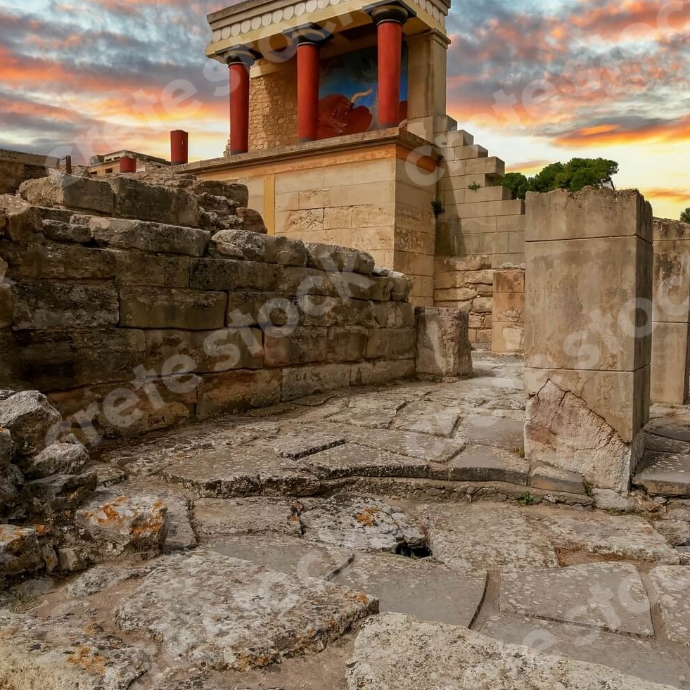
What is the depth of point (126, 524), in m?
2.256
